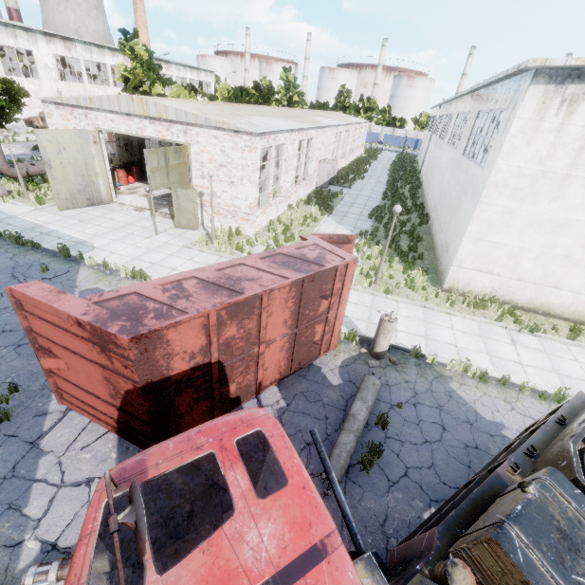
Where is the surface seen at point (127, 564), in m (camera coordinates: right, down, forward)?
(-2.19, 3.62, 4.04)

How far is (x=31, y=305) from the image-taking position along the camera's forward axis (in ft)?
17.3

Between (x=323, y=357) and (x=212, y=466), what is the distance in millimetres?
5170

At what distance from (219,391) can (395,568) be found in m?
4.20

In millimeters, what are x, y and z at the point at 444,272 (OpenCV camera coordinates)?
(6849, -898, 13615)

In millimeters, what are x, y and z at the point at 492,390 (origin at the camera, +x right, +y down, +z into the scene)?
(5742, 2802, 8625)

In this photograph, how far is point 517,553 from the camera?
2.77 m

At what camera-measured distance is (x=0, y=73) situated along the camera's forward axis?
103 ft

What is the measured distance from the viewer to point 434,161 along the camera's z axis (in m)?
27.9

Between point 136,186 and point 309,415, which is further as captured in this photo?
point 136,186

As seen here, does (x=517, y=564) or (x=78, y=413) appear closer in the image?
(x=517, y=564)

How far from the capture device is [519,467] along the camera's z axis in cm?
433

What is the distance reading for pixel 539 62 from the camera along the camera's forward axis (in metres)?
8.64

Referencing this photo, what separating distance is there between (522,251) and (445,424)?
26.6 ft

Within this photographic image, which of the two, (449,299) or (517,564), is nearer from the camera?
(517,564)

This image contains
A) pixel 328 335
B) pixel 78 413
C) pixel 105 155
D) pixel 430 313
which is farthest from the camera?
pixel 105 155

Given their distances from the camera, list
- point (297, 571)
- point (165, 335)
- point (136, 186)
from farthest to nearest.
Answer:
point (136, 186) → point (165, 335) → point (297, 571)

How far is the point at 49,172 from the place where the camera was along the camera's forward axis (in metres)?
15.5

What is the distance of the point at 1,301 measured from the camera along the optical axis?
384 inches

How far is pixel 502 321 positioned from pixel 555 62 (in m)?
8.36

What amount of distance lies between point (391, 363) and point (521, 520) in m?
6.17

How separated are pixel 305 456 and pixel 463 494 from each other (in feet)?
9.89

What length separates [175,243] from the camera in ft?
48.2
